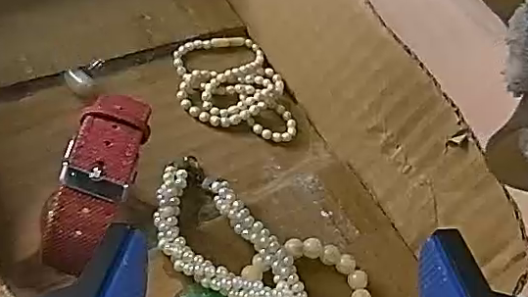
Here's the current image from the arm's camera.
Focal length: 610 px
- Set the gripper width for the red watch strap at pixel (97, 173): how wide is it?
- around 0.8 inches
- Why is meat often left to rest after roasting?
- Resting helps the meat keep more of its juices when it is sliced.
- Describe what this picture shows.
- Strings of pearl-like beads and a red strap with a metal buckle lie in a cardboard box, with two blue gripper tips at the bottom of the view.
- Do you think the red watch strap at pixel (97, 173) or the object at pixel (82, 80) is closer to the camera?
- the red watch strap
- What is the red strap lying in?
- A cardboard box
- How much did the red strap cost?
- The photo can't tell us
